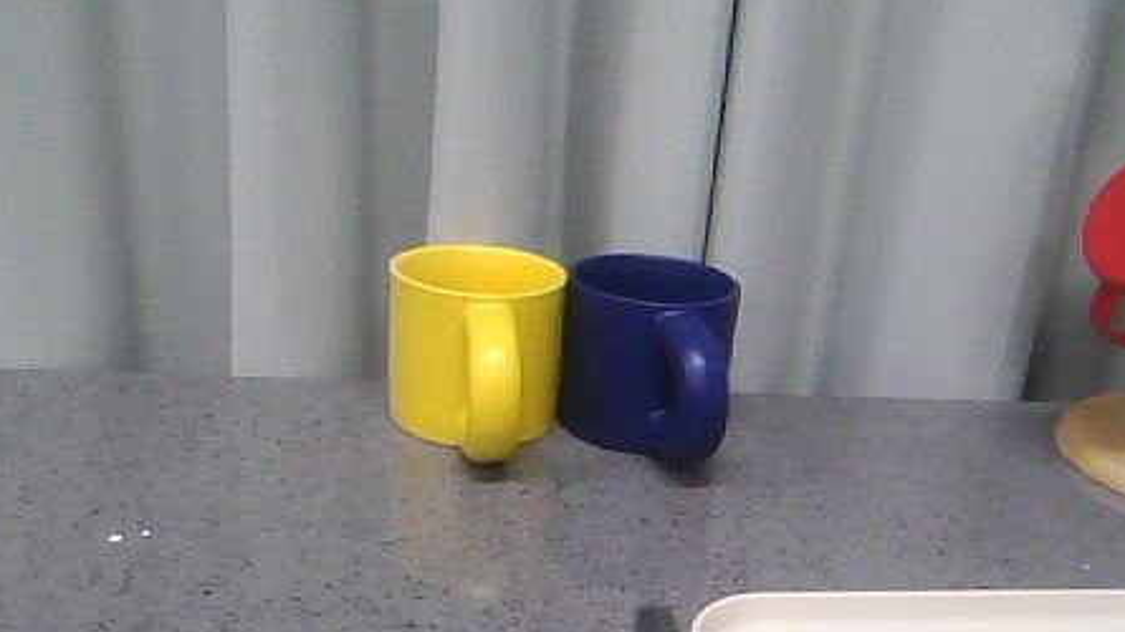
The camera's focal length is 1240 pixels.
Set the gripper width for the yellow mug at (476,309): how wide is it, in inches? 3.3 in
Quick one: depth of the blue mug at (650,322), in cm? 59.0 cm
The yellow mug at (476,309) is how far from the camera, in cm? 57.6 cm
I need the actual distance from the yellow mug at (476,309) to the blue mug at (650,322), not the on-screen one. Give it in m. 0.083 m
